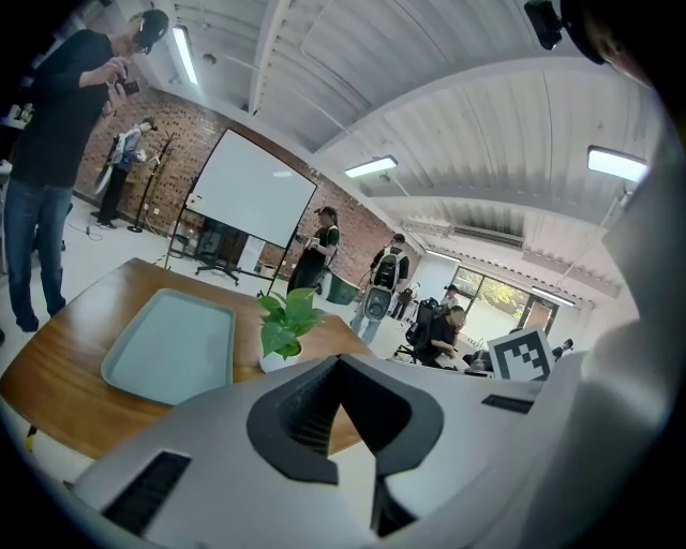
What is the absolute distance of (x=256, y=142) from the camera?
8.150ft

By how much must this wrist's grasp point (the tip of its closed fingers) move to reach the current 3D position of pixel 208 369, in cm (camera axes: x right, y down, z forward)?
(-28.5, 14.8, 14.1)

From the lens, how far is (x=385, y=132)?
1956mm

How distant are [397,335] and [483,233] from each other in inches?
123.33

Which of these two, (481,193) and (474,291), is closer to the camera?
(481,193)

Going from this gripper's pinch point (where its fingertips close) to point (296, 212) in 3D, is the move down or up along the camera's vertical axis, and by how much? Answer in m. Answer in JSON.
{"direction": "up", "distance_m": 0.820}

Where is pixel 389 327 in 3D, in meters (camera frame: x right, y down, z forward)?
(1.324, 1.507, 4.243)

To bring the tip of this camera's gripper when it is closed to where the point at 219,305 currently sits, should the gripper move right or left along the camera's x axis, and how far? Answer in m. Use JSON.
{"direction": "left", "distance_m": 0.410}

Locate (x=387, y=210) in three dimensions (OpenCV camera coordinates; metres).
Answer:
(1.382, -1.885, 4.605)

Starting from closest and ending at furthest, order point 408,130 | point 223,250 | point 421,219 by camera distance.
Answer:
1. point 408,130
2. point 223,250
3. point 421,219

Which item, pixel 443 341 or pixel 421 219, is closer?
pixel 443 341

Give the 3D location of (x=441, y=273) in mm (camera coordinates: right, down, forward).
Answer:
(3503, 31, 5183)

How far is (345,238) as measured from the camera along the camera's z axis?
425.3cm

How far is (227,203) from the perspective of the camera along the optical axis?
1451 millimetres

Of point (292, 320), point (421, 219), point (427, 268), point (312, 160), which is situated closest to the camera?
point (292, 320)

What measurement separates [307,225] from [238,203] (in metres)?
2.139

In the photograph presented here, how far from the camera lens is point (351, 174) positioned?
2858 mm

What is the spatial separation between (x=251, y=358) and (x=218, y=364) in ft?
0.298

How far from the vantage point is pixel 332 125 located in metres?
2.280

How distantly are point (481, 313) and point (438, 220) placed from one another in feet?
10.497

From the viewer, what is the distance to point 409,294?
5396 mm

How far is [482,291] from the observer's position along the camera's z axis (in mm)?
4161

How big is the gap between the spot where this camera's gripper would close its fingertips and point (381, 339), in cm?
352.5

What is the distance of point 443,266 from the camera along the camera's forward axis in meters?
5.177

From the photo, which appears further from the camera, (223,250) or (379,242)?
(379,242)

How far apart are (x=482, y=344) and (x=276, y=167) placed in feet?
20.938

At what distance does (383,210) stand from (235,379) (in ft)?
16.335
